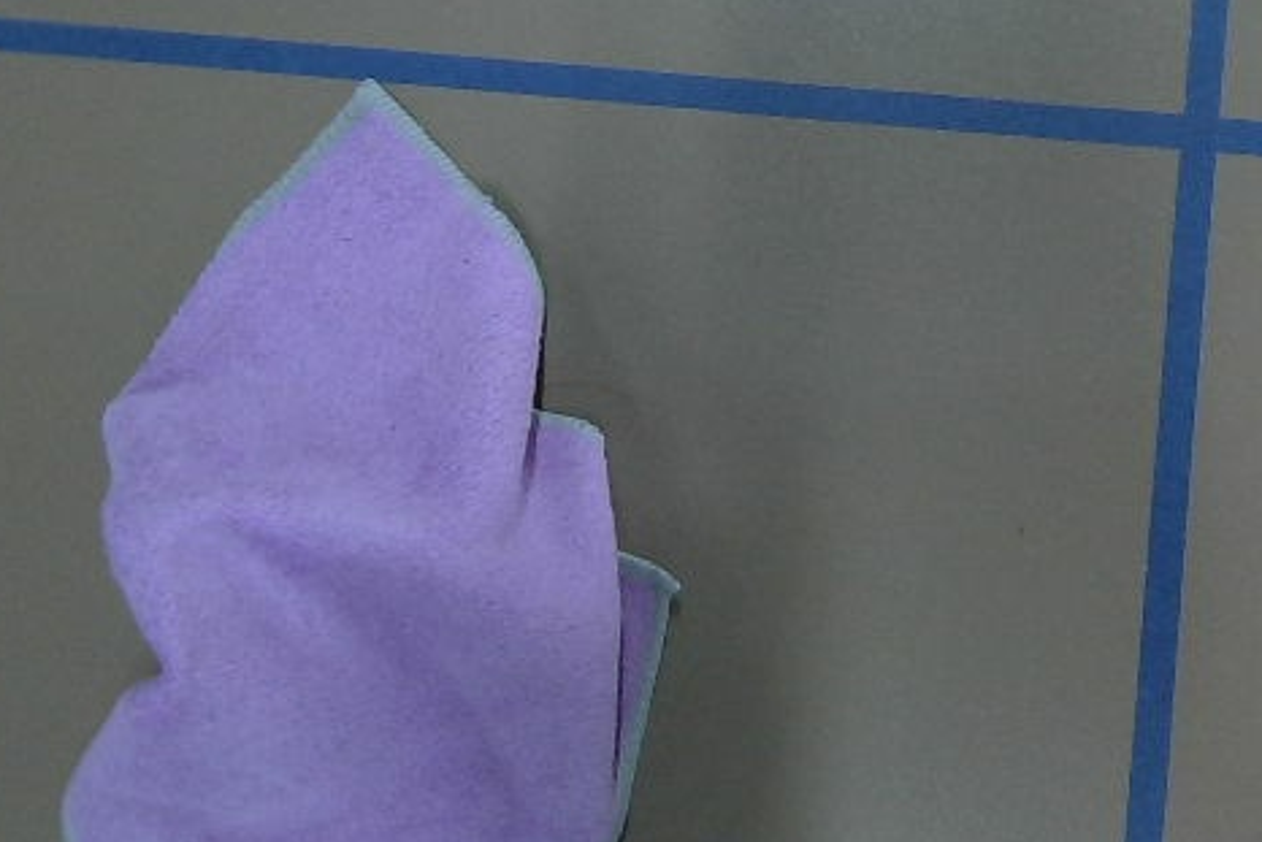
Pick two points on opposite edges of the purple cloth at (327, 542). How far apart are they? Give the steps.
Real span ≈ 15.1 cm
Opposite edges: (103, 518), (674, 580)
Span in pixels = √((674 − 103)² + (580 − 518)²) = 574 px
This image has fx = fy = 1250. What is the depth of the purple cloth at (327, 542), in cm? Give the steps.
Distance from the camera = focal length × real span ÷ span in pixels = 1250 × 15.1 ÷ 574 = 32.9 cm
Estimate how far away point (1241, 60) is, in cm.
36.0
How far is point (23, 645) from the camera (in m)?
0.369
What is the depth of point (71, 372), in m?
0.375
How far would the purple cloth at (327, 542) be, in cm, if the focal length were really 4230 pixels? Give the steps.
Distance from the camera = focal length × real span ÷ span in pixels = 4230 × 15.1 ÷ 574 = 111.3 cm
